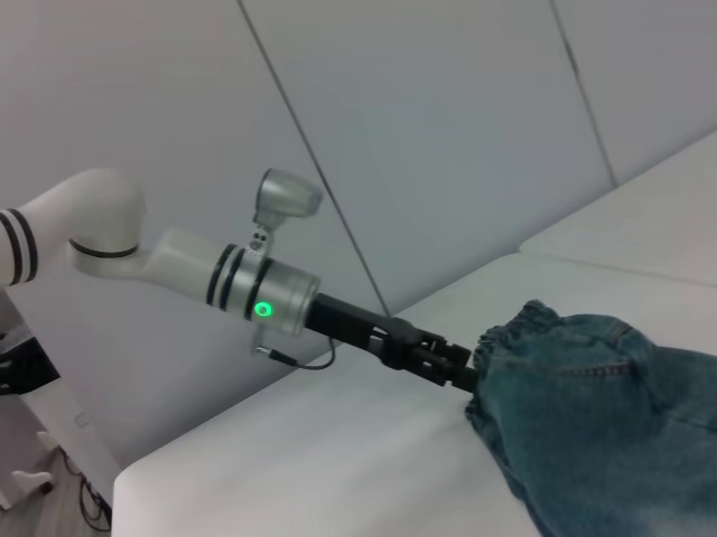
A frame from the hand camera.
If you measured from the camera, would pixel [131, 225] or pixel [269, 118] be closer?
Options: pixel [131, 225] | pixel [269, 118]
pixel [131, 225]
If you measured from the camera, would pixel [626, 483] or pixel [221, 234] be closer?
Options: pixel [221, 234] | pixel [626, 483]
pixel [626, 483]
I want to know how far pixel [633, 57] is from the camera.
Options: 52.0 in | 74.5 in | 36.3 in
36.3 in
What distance is pixel [173, 207] from the camera at?
Options: 62.9 in | 44.6 in | 22.4 in | 31.6 in
31.6 in
